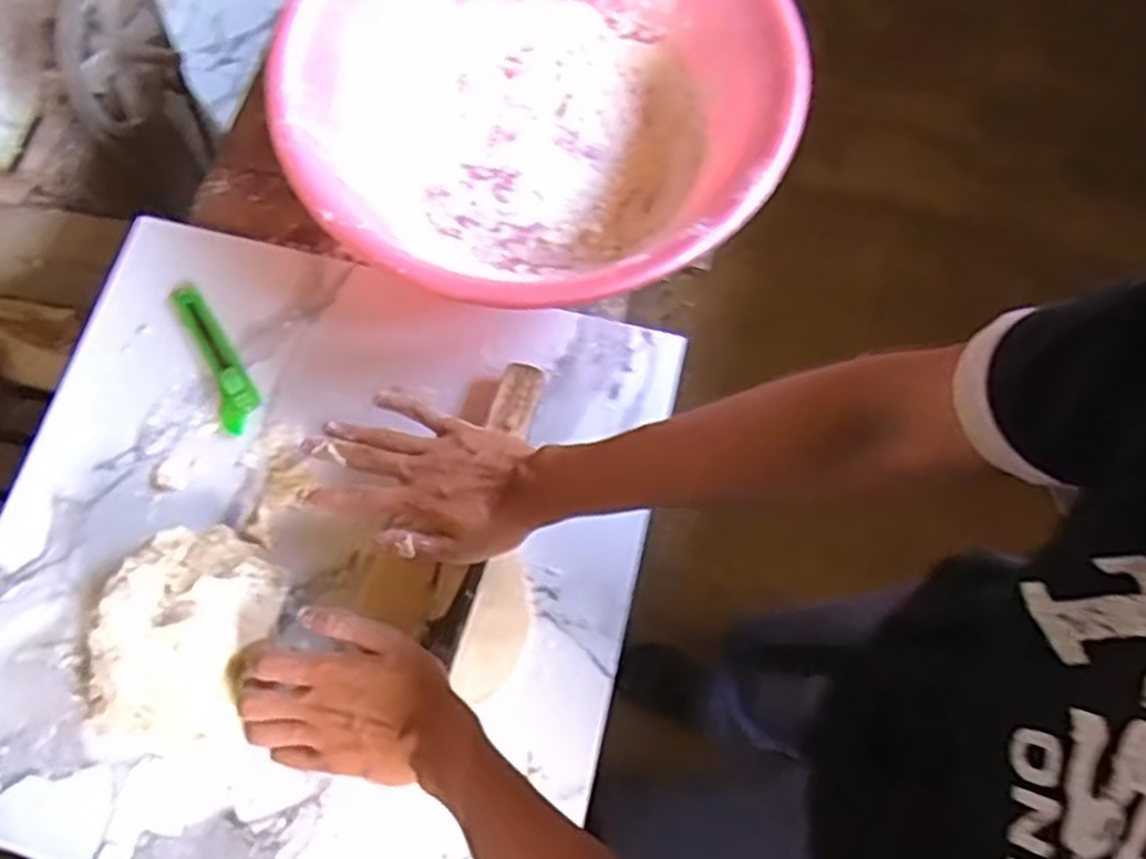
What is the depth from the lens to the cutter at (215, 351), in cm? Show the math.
Opposite edges: (184, 283), (243, 432)
Real size across the view ≈ 13.5 cm
Size in pixels = √((243 − 184)² + (432 − 283)²) = 160 px
Focal length ≈ 820 px
Distance from the camera = focal length × real size / size in pixels = 820 × 13.5 / 160 = 69.2 cm
